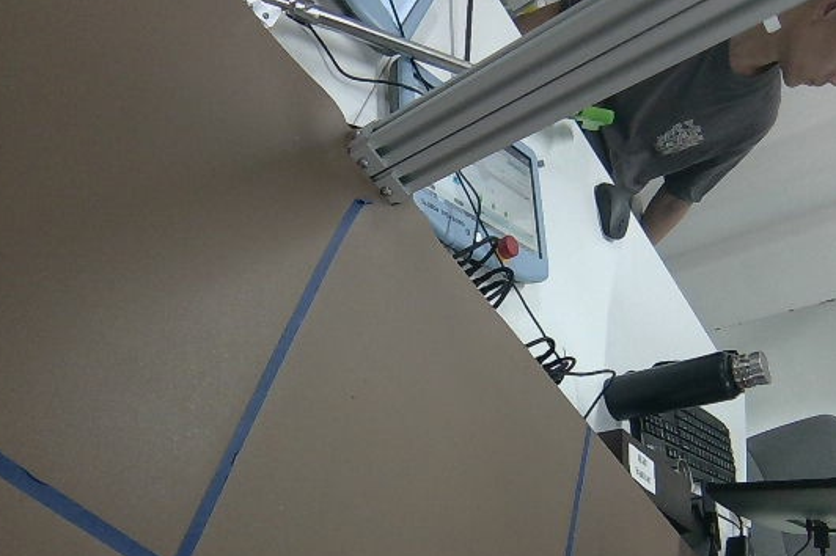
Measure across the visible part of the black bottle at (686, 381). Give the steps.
Real span ≈ 6.6 cm
Endpoints: (682, 361), (691, 405)
Apparent span = √((691 - 682)² + (405 - 361)²) = 45 px
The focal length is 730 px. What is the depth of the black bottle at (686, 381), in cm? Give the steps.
Distance = focal length × real span / apparent span = 730 × 6.6 / 45 = 107.1 cm
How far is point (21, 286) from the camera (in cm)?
38.6
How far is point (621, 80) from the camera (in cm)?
50.5
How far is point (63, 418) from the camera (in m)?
0.39
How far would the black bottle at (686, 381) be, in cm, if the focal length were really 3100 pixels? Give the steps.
Distance = focal length × real span / apparent span = 3100 × 6.6 / 45 = 454.7 cm
